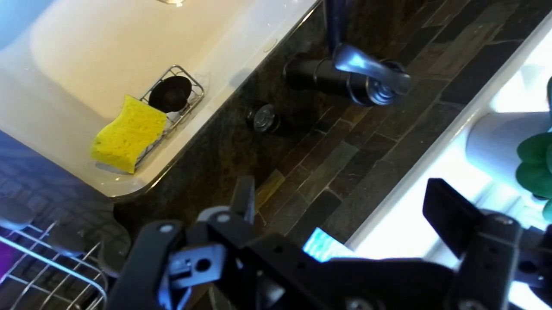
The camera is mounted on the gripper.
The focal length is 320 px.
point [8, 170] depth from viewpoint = 40.4 centimetres.
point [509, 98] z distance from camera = 31.8 centimetres.
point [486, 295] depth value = 7.2 centimetres.
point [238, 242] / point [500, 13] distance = 47.6 centimetres.
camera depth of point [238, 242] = 9.9 centimetres.
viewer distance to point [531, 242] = 11.2 centimetres.
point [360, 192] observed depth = 37.5 centimetres.
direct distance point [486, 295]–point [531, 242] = 5.8 centimetres.
